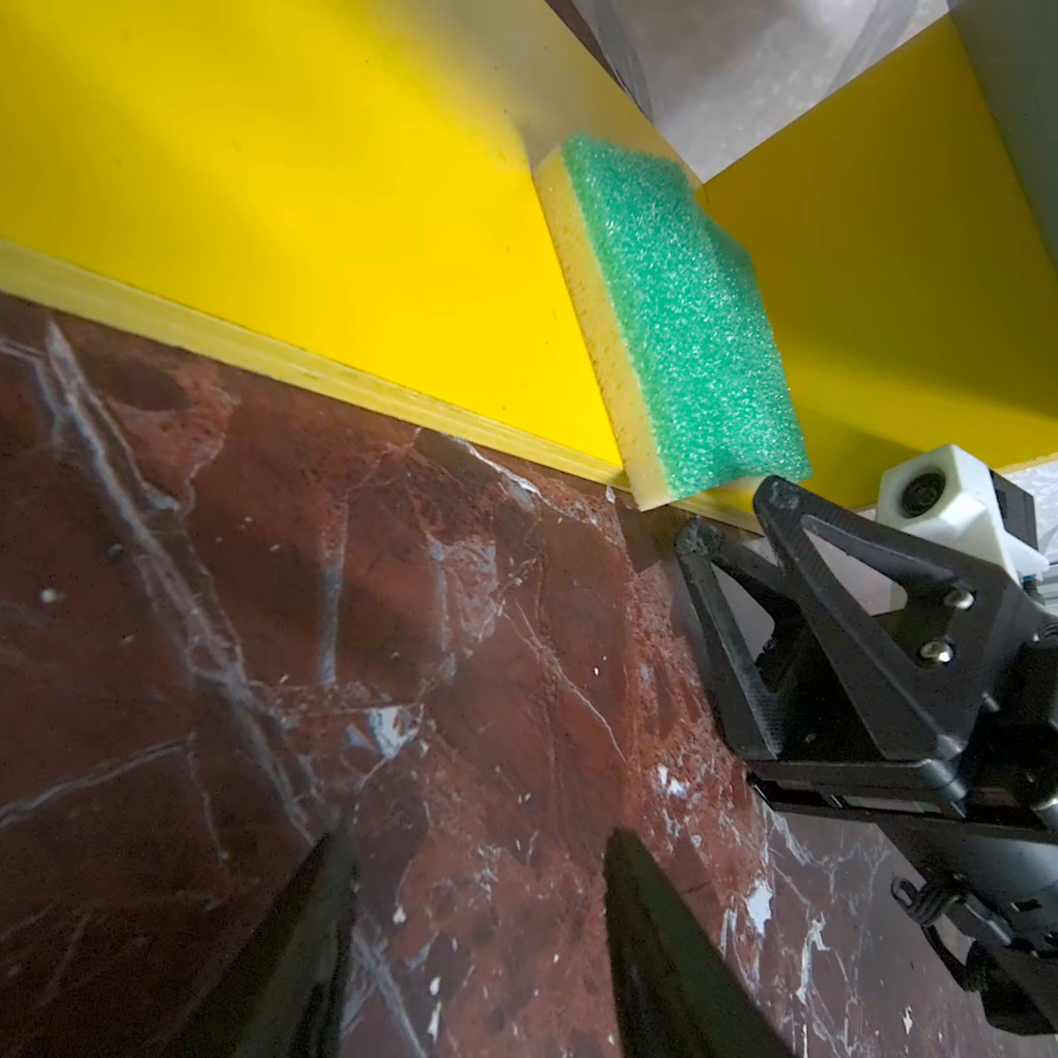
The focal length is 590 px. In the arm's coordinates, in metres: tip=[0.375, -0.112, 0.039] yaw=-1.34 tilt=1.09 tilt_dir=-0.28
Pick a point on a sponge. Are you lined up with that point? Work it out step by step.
Sponge: at (661, 280)
Spot straight below the gripper: (364, 860)
Offset right in the picture ≈ 0.083 m
Offset up in the picture ≈ 0.167 m
Picture right, in the arm's axes = (cos(yaw), sin(yaw)) = (cos(-1.34), sin(-1.34)) = (0.229, -0.973)
Picture up, in the arm's axes = (-sin(yaw), cos(yaw)) = (0.973, 0.229)
Move = offset right · picture right + offset up · picture up = 0.083 · (0.229, -0.973) + 0.167 · (0.973, 0.229) = (0.181, -0.043) m
New position = tip + move = (0.375, -0.112) + (0.181, -0.043) = (0.556, -0.155) m
Length of the move = √(0.181² + (-0.043)²) = 0.186 m
Lined up (within 0.02 m)? 0.186 ≥ 0.02, so no
